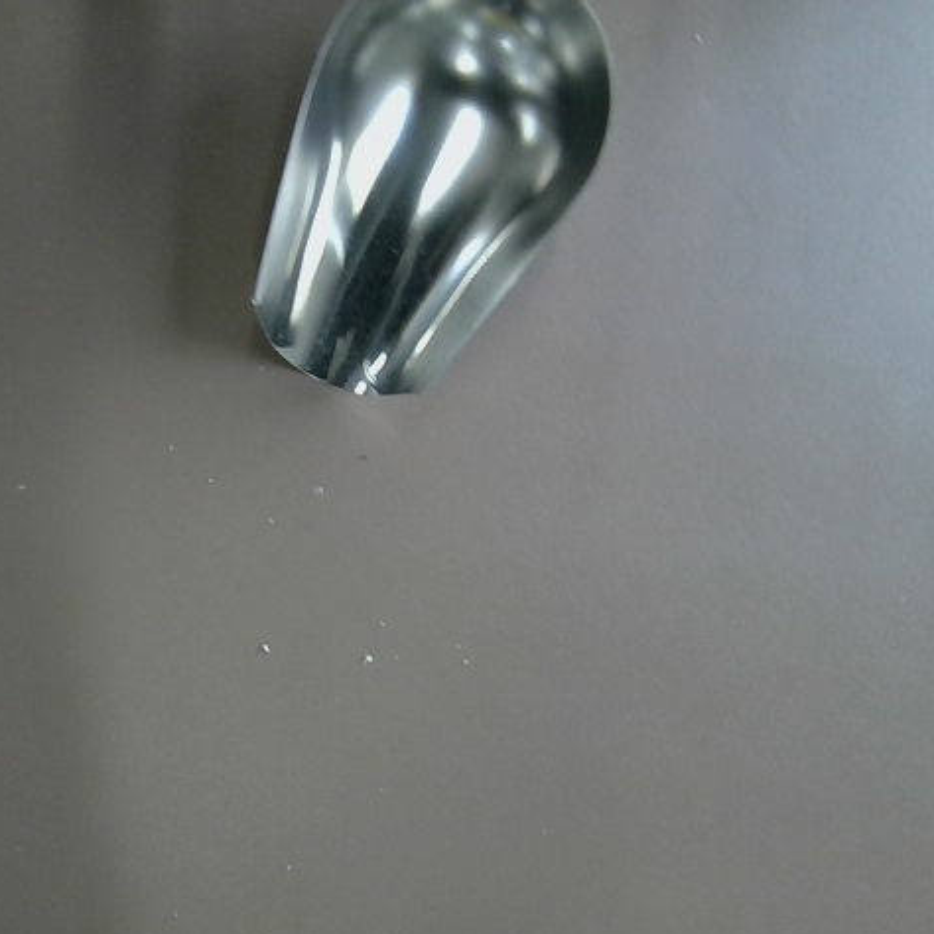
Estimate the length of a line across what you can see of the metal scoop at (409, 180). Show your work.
Physical size ≈ 9.2 cm
Edges: (290, 146), (553, 221)
Size in the image = √((553 - 290)² + (221 - 146)²) = 273 px
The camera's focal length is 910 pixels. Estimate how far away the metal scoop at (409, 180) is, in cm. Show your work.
Distance = focal length × physical size / size in the image = 910 × 9.2 / 273 = 30.7 cm
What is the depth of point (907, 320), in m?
0.358
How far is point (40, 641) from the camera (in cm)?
33.0
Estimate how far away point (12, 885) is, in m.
0.338
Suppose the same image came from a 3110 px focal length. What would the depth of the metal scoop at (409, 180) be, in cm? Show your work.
Distance = focal length × physical size / size in the image = 3110 × 9.2 / 273 = 104.8 cm
